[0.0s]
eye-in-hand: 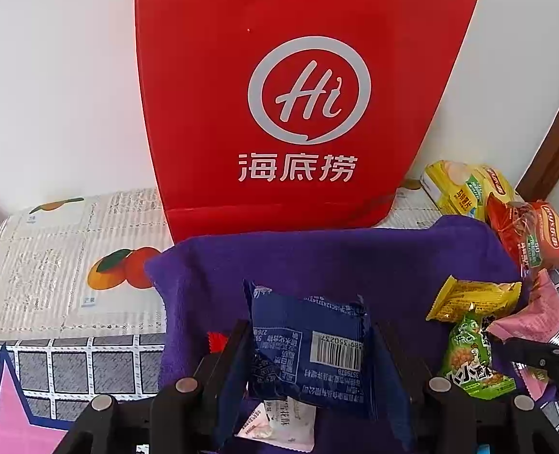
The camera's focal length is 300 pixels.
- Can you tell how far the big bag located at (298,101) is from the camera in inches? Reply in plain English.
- That's 7.4 in.
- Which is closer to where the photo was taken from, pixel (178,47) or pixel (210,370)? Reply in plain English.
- Pixel (210,370).
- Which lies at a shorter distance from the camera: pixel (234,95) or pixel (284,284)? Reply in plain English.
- Pixel (234,95) is closer to the camera.
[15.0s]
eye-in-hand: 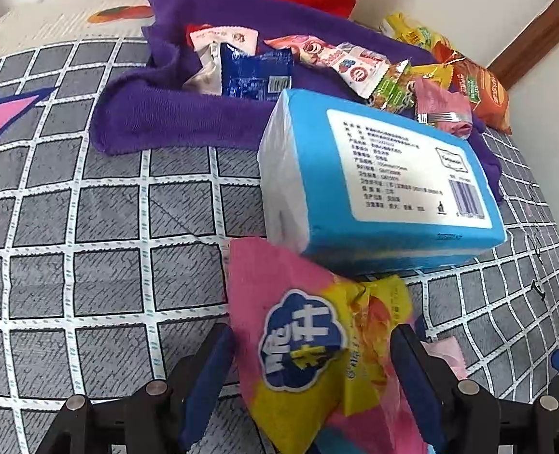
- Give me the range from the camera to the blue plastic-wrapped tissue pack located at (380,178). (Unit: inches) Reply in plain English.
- Maybe 5.2 in.
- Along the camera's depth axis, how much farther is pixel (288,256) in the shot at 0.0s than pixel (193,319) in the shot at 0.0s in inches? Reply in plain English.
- I'd say 2.0 in.
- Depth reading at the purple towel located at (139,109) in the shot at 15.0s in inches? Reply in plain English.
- Depth: 5.7 in.
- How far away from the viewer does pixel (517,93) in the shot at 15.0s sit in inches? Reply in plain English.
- 19.4 in or so.
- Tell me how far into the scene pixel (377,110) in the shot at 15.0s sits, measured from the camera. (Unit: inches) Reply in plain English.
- Maybe 6.3 in.
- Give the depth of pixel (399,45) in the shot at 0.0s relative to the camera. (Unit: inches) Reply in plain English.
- Pixel (399,45) in the shot at 0.0s sits about 6.4 in away.
